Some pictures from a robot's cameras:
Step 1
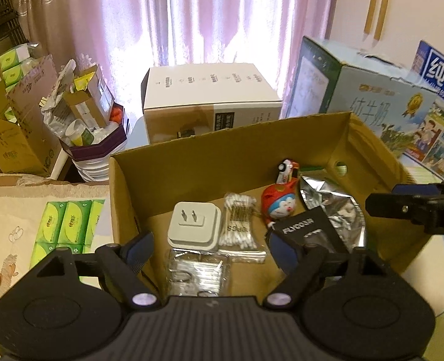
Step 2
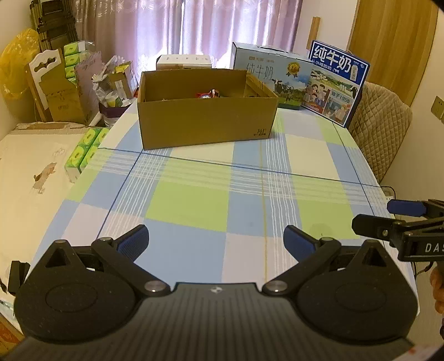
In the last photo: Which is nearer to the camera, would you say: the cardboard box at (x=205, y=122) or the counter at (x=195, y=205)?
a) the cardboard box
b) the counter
b) the counter

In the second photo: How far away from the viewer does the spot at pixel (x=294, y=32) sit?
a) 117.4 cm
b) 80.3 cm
a) 117.4 cm

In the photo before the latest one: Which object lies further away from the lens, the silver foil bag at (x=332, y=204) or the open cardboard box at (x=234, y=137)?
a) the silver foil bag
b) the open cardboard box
a) the silver foil bag

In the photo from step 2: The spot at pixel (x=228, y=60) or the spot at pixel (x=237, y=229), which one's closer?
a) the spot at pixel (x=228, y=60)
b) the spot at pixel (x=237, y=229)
b) the spot at pixel (x=237, y=229)

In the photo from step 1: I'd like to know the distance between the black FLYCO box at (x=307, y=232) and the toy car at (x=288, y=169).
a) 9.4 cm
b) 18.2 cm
a) 9.4 cm

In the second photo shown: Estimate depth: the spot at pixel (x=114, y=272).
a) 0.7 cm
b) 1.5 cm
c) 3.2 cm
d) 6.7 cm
d) 6.7 cm

